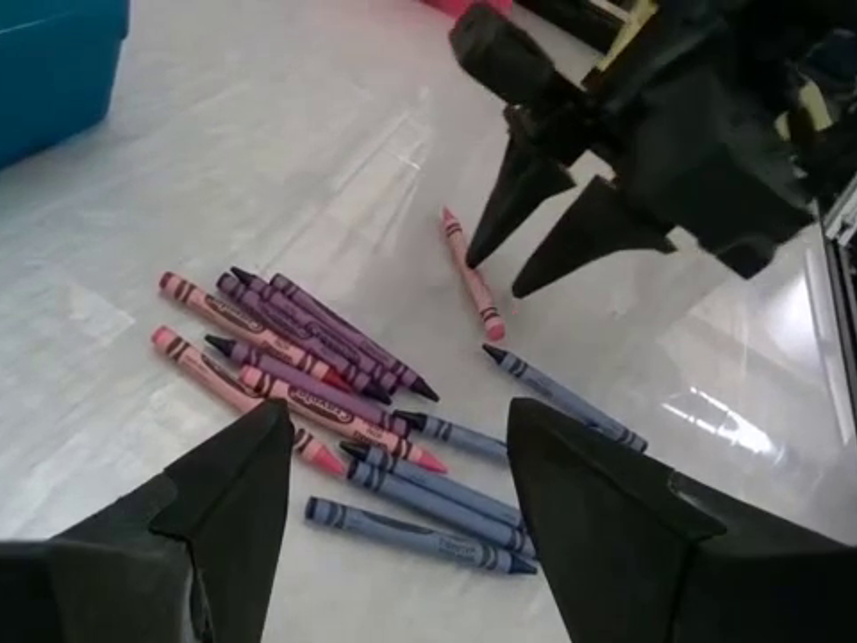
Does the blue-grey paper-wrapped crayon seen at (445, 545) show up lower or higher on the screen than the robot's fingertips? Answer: In the shot, the blue-grey paper-wrapped crayon seen at (445, 545) appears lower than the robot's fingertips.
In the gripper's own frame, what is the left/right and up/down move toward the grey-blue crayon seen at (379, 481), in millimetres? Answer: Move the gripper 2 millimetres right and 72 millimetres down.
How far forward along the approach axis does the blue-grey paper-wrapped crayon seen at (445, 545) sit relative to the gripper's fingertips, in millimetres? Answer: Still 74 millimetres.
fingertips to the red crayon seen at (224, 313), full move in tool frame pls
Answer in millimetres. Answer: The hand-frame displacement from the fingertips to the red crayon seen at (224, 313) is 61 millimetres left, 21 millimetres down and 133 millimetres forward.
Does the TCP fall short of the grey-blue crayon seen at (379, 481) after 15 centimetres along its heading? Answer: no
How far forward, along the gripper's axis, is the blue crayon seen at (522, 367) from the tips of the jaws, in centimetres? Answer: Something like 16.1 centimetres.
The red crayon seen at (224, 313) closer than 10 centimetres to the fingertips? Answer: no
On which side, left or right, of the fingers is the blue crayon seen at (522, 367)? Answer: That's right.
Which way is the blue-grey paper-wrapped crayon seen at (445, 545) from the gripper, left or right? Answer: Right for the blue-grey paper-wrapped crayon seen at (445, 545).
